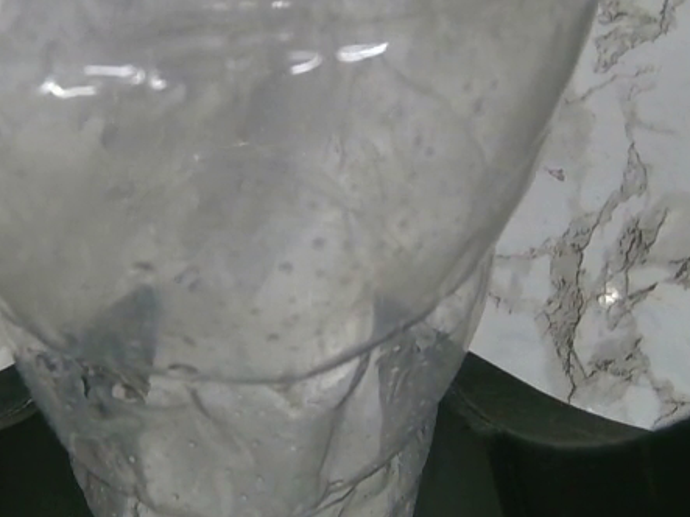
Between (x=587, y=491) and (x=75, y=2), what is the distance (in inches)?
14.70

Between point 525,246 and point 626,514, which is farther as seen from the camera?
point 525,246

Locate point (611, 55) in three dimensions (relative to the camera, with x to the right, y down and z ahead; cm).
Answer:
(15.4, -11.9, 36.2)

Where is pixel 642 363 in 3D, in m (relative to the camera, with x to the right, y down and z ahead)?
(0.128, 0.045, 0.276)

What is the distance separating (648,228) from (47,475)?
298 mm

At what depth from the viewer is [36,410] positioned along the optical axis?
82 mm

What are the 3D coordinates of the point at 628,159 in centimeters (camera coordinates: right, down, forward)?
(14.7, -5.2, 32.7)

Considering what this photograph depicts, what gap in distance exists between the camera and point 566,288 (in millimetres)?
291

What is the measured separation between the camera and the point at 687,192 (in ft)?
1.05

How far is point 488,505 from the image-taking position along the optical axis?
0.07 m

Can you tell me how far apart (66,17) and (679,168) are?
345 millimetres

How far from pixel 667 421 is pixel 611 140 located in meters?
0.15

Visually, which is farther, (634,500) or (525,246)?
(525,246)

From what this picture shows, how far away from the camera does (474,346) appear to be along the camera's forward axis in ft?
0.90

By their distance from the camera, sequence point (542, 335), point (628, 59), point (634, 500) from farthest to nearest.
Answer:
point (628, 59)
point (542, 335)
point (634, 500)

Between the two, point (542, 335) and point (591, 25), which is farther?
point (591, 25)

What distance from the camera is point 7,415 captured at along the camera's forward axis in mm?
75

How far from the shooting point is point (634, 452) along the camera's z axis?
0.145 feet

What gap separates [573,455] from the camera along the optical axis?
0.05 meters

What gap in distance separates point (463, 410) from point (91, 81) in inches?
11.97

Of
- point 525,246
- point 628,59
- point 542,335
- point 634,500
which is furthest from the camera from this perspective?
point 628,59

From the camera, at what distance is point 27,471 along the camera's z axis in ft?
0.25

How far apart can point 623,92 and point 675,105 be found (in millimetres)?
27
